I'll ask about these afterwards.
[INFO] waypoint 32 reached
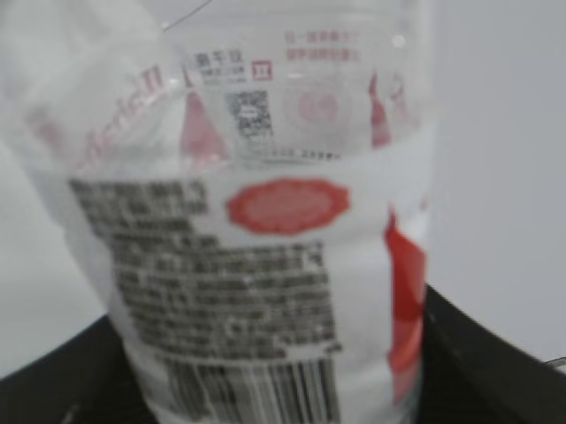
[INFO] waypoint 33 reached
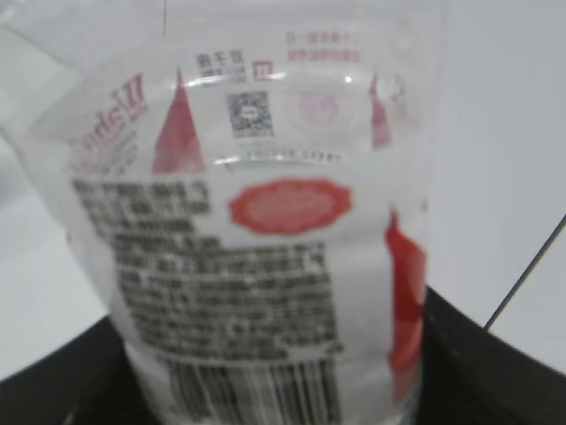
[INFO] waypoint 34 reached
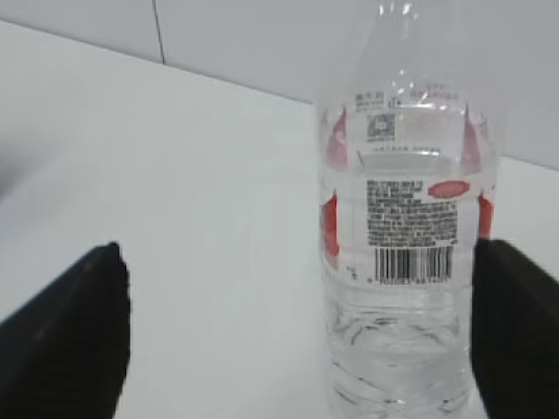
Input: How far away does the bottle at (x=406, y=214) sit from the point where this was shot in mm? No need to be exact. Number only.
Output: 216
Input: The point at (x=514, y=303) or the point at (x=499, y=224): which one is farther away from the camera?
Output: point at (x=499, y=224)
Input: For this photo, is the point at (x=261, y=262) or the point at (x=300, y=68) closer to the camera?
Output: point at (x=261, y=262)
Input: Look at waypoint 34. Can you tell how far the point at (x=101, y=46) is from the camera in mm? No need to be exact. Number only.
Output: 621
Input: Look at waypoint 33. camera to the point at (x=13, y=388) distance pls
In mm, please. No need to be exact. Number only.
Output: 65
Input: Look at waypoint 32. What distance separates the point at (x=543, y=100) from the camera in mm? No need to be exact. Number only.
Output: 256
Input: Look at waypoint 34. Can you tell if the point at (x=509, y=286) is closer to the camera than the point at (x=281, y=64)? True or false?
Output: True
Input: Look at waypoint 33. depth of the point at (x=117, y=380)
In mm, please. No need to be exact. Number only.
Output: 71
